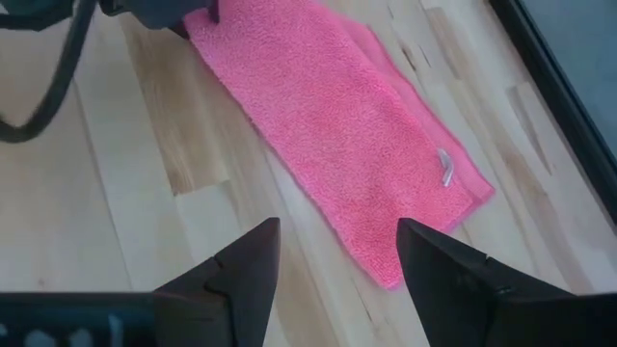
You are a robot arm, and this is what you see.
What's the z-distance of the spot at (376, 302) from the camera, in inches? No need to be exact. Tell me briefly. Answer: From the viewpoint of this photo, the spot at (376, 302) is 10 in away.
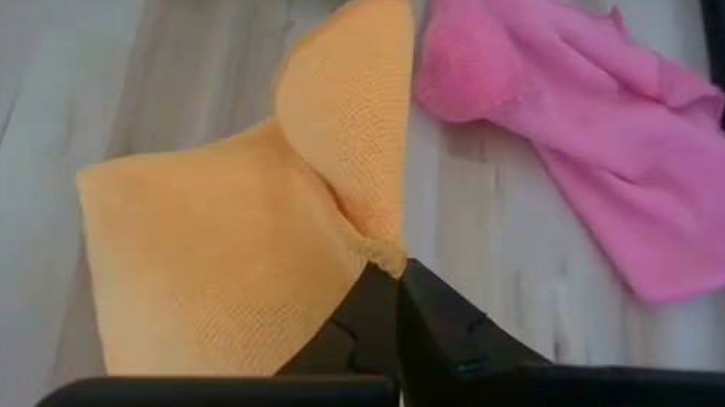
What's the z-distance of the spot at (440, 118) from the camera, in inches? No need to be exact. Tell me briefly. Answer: From the viewpoint of this photo, the spot at (440, 118) is 11 in away.
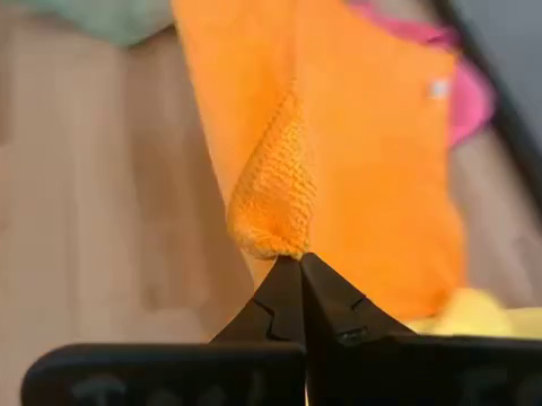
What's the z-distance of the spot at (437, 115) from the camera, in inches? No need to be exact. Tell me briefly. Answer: From the viewpoint of this photo, the spot at (437, 115) is 16 in away.
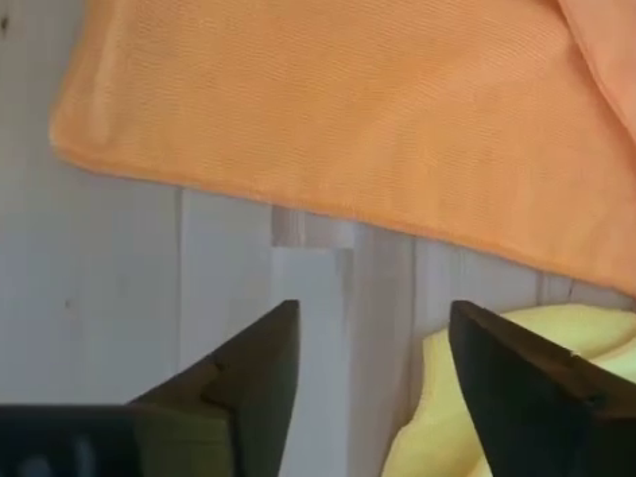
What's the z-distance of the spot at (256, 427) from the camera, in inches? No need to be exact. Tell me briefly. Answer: From the viewpoint of this photo, the spot at (256, 427) is 3 in away.
